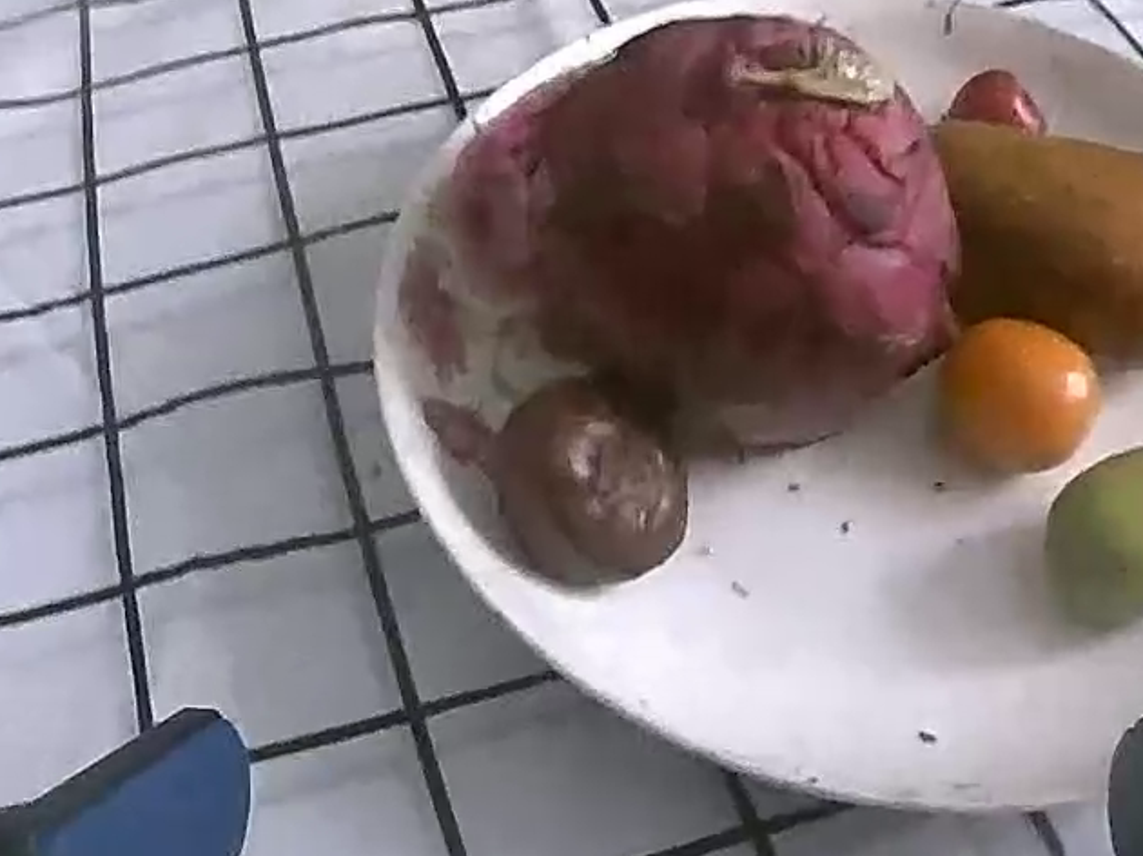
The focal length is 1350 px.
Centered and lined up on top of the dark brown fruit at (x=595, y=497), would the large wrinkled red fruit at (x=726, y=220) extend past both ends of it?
yes
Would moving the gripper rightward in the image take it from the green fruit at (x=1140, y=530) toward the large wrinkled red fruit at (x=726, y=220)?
no
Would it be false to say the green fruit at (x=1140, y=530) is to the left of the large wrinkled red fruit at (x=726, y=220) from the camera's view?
yes
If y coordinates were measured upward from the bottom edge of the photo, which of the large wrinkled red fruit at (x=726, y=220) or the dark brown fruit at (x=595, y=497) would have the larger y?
the large wrinkled red fruit
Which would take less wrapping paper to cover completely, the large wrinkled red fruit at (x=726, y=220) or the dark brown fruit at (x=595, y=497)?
the dark brown fruit
